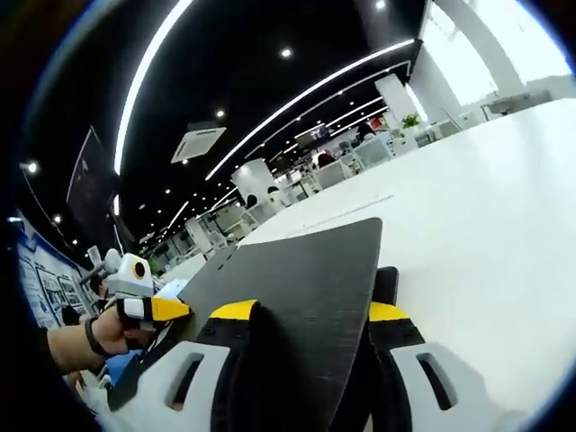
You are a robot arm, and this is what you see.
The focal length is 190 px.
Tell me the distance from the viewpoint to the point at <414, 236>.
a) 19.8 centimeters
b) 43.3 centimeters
a
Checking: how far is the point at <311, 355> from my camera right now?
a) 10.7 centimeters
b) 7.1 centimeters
b
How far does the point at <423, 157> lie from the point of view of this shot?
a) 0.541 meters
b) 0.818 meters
a
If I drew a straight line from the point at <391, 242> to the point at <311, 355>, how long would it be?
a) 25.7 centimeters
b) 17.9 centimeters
b
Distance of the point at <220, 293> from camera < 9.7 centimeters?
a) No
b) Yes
a
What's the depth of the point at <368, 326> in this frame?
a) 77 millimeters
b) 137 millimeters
a
